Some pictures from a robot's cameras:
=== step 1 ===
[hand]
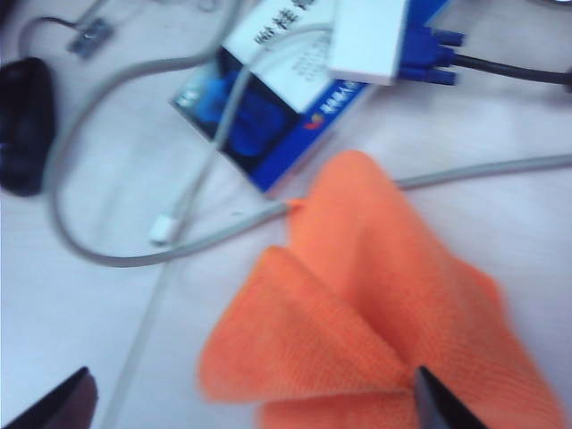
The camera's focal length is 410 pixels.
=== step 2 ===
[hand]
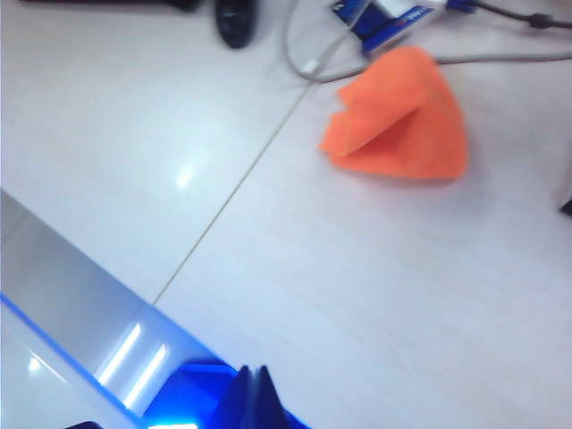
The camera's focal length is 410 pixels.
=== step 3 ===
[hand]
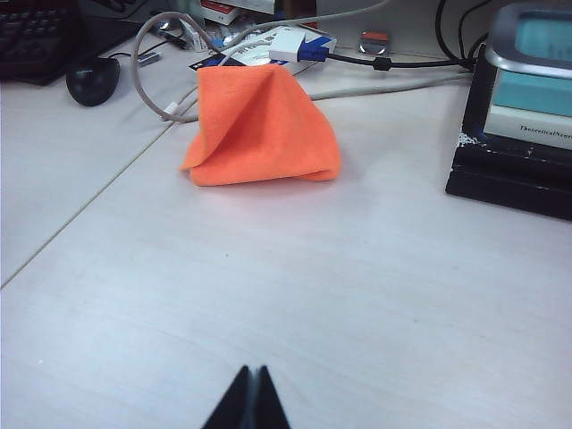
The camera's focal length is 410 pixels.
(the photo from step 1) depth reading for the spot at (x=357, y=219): 23 centimeters
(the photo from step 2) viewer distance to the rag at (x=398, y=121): 39 centimeters
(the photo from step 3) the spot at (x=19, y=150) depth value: 47 centimeters
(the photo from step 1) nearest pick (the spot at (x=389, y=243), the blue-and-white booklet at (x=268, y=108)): the spot at (x=389, y=243)
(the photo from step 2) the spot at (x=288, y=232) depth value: 47 centimeters
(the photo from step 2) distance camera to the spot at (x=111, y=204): 53 centimeters
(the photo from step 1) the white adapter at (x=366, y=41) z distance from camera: 24 centimeters
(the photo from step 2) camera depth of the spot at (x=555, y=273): 40 centimeters
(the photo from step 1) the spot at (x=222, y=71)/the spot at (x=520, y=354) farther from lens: the spot at (x=222, y=71)
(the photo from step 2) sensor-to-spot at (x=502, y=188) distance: 44 centimeters
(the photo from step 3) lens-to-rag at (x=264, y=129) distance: 36 centimeters
